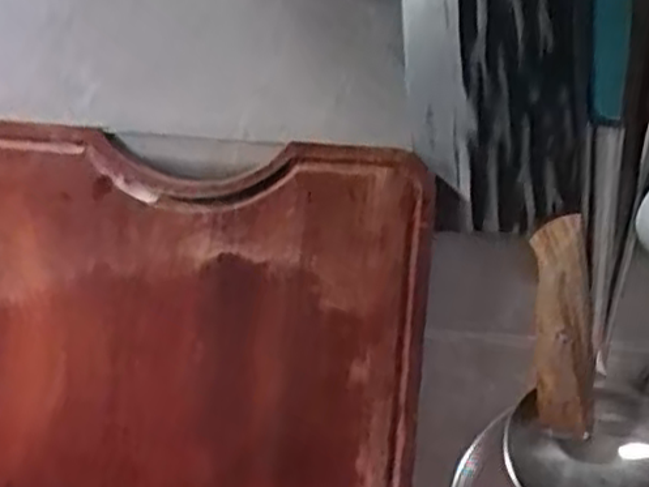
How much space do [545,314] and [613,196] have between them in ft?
0.248

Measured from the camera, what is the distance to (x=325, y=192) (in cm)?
47.1

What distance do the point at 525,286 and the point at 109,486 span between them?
0.260m

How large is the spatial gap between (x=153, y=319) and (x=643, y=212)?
0.912ft

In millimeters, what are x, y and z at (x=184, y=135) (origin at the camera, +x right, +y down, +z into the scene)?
(-76, -59, 479)

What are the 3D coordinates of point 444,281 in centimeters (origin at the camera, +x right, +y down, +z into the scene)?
(7.1, 2.2, 51.4)

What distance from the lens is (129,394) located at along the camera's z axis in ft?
1.588

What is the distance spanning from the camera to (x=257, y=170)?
0.473m

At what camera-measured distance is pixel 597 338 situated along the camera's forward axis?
1.615 ft

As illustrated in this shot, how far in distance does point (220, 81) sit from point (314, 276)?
118 mm

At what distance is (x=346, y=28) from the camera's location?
46.5 cm

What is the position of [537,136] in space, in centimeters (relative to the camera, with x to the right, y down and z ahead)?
(11.5, -5.8, 47.0)

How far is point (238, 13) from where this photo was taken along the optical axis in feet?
1.548

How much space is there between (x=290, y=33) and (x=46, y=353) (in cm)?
22.1

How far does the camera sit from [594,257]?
0.464 meters

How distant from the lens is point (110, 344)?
0.485 meters

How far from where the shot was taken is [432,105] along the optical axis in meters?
0.489

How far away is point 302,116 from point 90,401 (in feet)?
0.640
